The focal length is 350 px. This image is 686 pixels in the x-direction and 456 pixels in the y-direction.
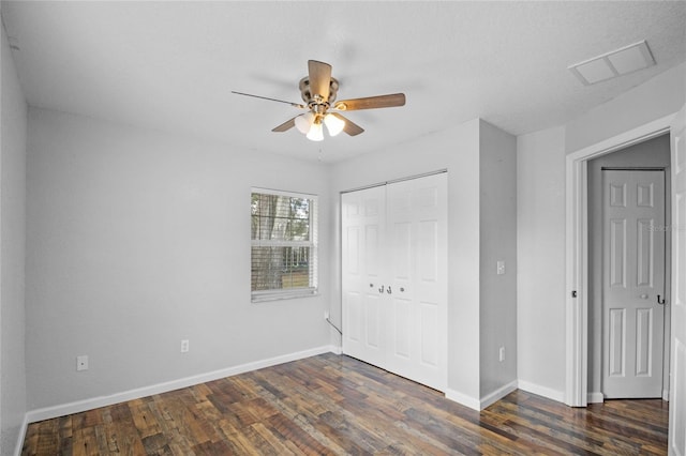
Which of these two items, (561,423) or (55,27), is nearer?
(55,27)

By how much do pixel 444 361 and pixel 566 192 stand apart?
1.87m

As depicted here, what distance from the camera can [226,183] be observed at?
147 inches

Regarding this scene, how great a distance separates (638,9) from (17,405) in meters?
4.18

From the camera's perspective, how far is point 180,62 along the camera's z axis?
6.89ft

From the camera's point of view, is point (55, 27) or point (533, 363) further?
point (533, 363)

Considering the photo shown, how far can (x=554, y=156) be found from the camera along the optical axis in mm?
3221

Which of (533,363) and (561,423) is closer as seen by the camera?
(561,423)

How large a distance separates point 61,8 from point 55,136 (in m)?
1.60

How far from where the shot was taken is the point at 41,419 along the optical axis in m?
2.71

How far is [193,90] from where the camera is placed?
2.47 metres

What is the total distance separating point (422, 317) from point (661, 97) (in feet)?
8.10

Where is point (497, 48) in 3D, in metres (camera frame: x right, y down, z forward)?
(0.86, -0.99, 1.94)

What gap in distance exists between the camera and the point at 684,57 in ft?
6.57

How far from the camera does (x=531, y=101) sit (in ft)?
8.67

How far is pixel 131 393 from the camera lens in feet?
10.2

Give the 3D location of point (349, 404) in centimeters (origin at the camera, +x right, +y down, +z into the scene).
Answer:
(6, 152, 302)

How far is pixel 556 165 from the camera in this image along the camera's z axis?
10.5 feet

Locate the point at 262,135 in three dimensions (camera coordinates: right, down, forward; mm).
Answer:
(-794, -909, 3439)

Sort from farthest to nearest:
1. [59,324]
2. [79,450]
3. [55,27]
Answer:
[59,324], [79,450], [55,27]

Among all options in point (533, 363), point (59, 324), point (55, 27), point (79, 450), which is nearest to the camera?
point (55, 27)

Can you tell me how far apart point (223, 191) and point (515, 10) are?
300 centimetres

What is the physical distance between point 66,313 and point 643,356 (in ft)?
16.1
